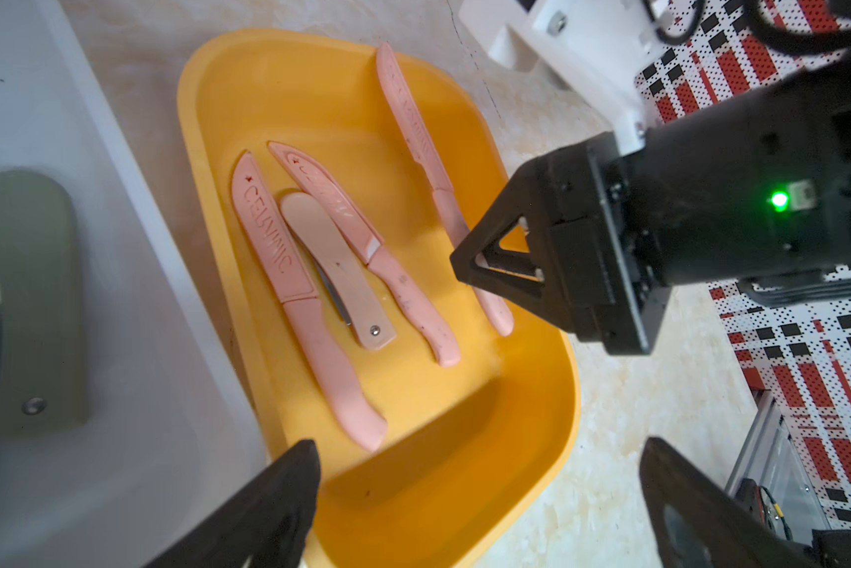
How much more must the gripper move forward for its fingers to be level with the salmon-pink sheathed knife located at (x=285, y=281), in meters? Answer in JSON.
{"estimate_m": 0.100}
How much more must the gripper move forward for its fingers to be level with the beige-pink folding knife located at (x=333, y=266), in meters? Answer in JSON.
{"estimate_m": 0.117}
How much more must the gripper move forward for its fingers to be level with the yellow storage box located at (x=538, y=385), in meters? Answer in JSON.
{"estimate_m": 0.105}
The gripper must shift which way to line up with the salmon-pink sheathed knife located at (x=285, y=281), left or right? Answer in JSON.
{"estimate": "left"}
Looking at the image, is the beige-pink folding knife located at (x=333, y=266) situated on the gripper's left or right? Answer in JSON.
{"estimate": "left"}
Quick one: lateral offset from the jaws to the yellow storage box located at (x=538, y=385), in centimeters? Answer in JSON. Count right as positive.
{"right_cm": 4.2}
